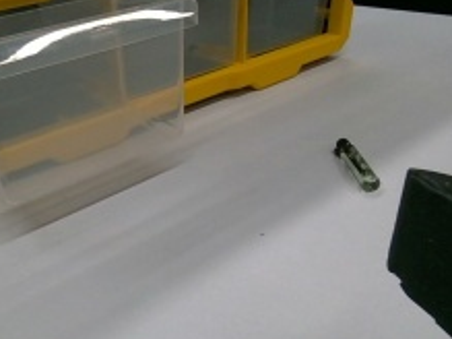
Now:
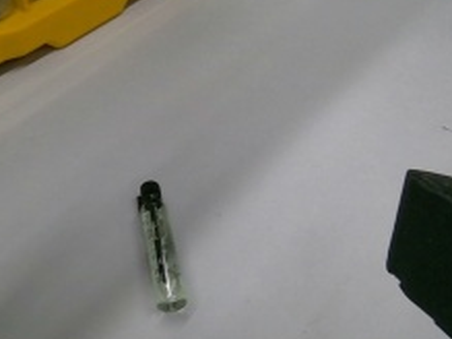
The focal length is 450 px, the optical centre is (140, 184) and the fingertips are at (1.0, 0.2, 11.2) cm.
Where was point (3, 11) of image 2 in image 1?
[228, 62]
